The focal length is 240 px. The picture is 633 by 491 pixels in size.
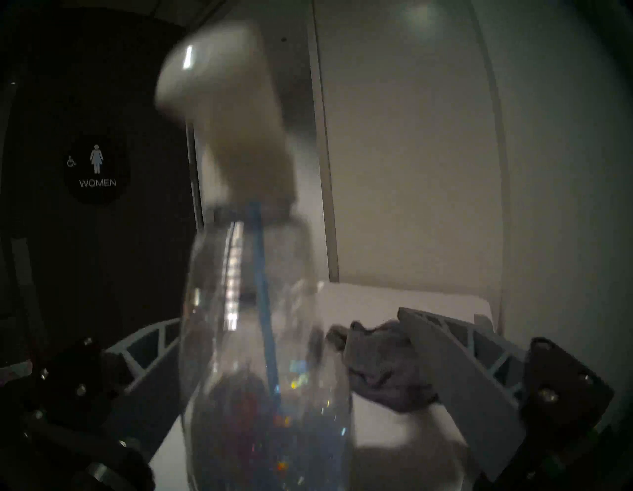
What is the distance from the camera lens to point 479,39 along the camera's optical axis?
419 millimetres

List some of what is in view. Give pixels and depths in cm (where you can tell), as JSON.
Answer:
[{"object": "WOMEN sign", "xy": [97, 171], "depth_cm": 86.5}, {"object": "cleaner bottle", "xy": [260, 343]}]

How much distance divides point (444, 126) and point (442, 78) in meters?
0.115

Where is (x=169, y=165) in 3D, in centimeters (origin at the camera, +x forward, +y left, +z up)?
(115.4, 74.9, 41.7)

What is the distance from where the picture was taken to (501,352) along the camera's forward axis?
64 mm

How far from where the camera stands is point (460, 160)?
50.8 cm

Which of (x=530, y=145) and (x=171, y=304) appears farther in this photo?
(x=171, y=304)

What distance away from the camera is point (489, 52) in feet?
0.756

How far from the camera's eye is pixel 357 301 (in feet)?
1.859

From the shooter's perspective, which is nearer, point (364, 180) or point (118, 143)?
point (364, 180)

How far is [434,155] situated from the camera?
53.8 cm

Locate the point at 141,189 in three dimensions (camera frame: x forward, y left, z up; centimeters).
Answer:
(103.9, 82.1, 27.0)

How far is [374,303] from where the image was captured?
54.3 centimetres

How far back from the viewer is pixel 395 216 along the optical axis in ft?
2.033

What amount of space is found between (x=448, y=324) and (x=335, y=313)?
448 millimetres

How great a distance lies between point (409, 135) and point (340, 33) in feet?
1.280

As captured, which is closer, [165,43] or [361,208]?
[361,208]

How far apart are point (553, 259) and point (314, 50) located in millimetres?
825
